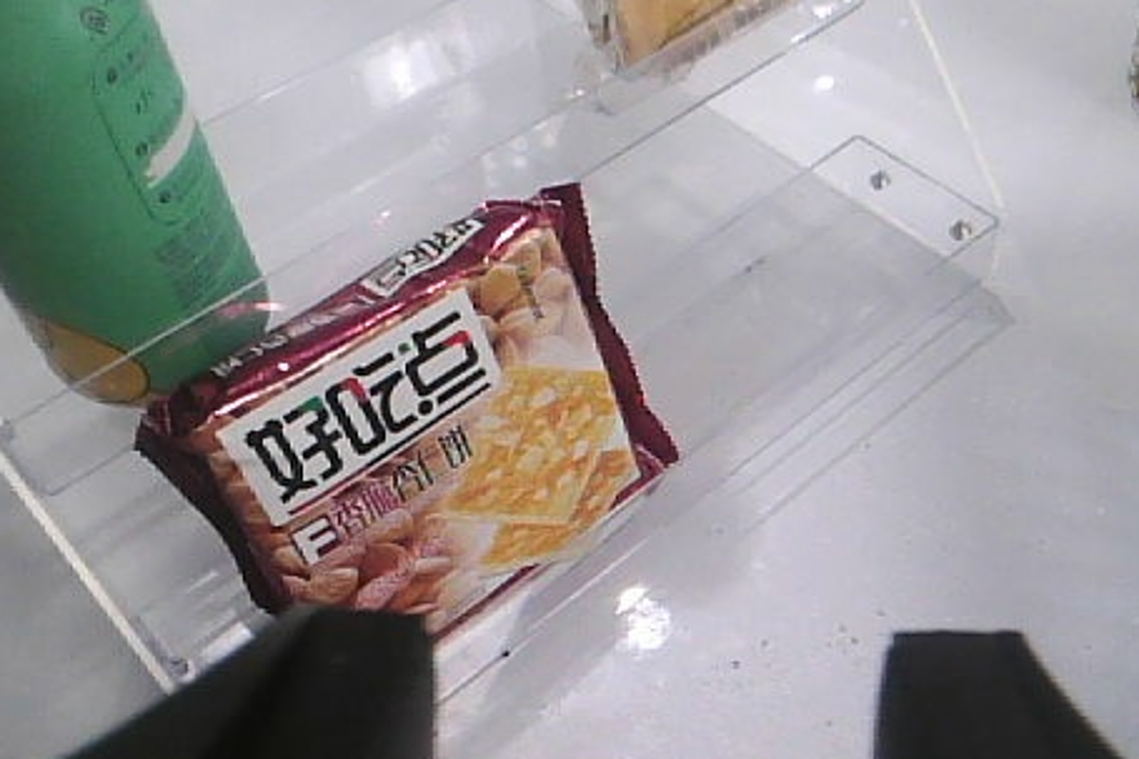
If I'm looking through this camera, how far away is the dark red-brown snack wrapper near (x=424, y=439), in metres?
0.363 metres
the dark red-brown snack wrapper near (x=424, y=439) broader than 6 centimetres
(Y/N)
Y
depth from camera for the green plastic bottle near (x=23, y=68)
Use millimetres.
277 millimetres
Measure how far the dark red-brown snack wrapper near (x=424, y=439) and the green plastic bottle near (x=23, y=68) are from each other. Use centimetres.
14.0 centimetres
